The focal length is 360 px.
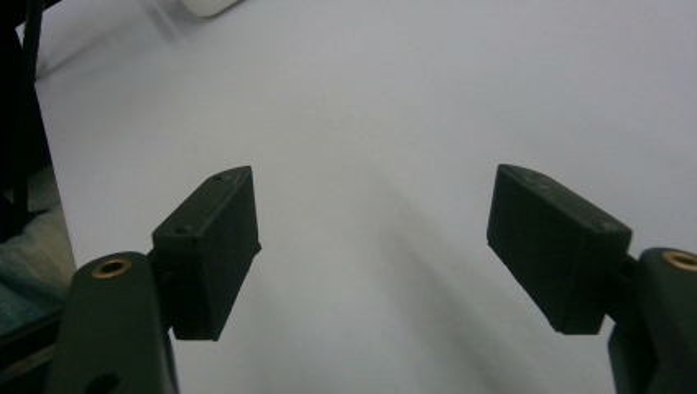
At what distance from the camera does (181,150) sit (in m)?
0.237

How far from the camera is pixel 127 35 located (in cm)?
34.2

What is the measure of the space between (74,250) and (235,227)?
18.5 cm

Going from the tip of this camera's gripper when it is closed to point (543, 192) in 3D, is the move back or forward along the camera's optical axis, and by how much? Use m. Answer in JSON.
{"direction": "back", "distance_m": 0.027}

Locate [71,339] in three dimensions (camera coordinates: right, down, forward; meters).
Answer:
(-0.042, 0.022, 0.054)

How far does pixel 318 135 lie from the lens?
213 mm

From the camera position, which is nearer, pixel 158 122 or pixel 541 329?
pixel 541 329

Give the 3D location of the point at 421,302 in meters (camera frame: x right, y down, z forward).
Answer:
(0.030, 0.044, 0.147)

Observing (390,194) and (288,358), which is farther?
(390,194)

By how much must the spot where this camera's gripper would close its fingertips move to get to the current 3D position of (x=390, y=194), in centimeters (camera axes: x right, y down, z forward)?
(1.2, -0.8, 6.7)

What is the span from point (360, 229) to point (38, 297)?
241 millimetres

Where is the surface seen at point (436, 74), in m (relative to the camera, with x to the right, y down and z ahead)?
(0.054, -0.074, 0.217)

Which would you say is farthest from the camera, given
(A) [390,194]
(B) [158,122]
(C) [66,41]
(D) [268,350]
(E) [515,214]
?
(C) [66,41]

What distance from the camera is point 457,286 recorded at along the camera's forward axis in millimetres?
147

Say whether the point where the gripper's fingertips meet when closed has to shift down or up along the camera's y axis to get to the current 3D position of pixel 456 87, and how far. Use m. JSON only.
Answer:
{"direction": "up", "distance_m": 0.070}

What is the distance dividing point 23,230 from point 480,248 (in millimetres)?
379

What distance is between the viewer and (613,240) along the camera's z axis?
70 millimetres

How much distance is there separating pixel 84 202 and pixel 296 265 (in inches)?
6.40

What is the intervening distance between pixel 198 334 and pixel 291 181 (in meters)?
0.130

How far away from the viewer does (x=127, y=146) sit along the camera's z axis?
253mm

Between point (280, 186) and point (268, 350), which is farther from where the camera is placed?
point (280, 186)

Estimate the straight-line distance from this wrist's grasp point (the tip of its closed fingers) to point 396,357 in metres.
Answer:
0.063

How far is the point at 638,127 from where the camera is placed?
16.7 centimetres

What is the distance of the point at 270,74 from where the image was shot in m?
0.257

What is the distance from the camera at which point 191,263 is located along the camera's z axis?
0.070 m

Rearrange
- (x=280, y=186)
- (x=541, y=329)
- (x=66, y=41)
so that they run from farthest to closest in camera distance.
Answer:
(x=66, y=41)
(x=280, y=186)
(x=541, y=329)

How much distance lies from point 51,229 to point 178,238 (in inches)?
11.48
